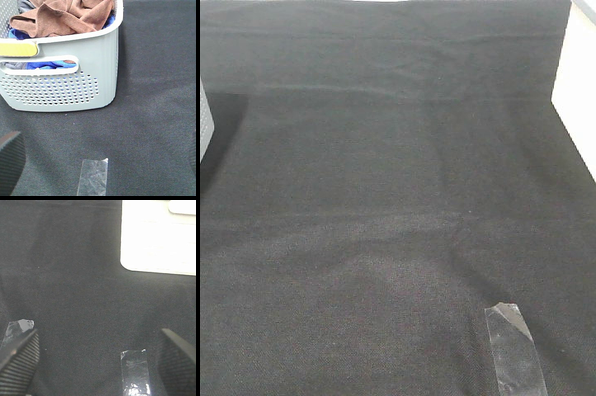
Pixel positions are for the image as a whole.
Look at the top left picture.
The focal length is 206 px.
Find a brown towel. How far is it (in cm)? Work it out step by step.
Location: (64, 17)
Endpoints: (10, 19), (107, 19)
Apparent size = 107 - 10 = 97 px
Physical size ≈ 22.4 cm
Distance from the camera = focal length * physical size / apparent size = 206 * 22.4 / 97 = 47.6 cm
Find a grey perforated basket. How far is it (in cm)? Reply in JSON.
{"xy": [58, 88], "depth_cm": 36.1}
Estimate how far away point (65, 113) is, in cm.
42.6
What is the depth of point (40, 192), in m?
0.33
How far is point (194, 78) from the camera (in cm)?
46.7
